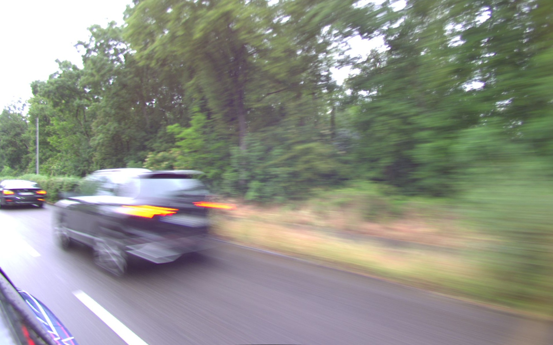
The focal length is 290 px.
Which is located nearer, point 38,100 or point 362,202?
point 362,202

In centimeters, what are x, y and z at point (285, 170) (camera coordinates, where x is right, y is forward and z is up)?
(62, 1317, 6)

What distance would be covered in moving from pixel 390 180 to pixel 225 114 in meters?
10.1

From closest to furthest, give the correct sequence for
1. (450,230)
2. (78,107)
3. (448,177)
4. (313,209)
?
1. (450,230)
2. (448,177)
3. (313,209)
4. (78,107)

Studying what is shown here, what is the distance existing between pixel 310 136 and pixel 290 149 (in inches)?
46.5

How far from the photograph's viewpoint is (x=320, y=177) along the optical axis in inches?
543

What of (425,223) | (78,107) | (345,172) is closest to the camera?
(425,223)

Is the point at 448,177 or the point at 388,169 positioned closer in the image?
the point at 448,177

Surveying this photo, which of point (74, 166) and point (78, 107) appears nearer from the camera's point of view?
point (78, 107)

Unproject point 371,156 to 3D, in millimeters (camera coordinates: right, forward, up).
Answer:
(5082, 14631, 764)

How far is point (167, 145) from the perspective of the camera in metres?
26.4

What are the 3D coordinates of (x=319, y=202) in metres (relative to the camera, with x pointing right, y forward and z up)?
(2.11, 12.84, -1.33)

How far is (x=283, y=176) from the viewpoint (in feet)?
44.4

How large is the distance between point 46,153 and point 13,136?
19017 mm

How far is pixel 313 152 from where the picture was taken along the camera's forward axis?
14074 mm

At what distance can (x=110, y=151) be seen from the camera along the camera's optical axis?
108 ft

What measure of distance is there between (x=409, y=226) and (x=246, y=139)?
37.1 feet

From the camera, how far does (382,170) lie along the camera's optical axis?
13.7 meters

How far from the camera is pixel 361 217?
9439 millimetres

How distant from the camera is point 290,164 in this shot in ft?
53.2

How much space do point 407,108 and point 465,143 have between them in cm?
325

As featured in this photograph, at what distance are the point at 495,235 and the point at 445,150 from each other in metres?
4.13

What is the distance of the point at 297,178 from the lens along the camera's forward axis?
555 inches
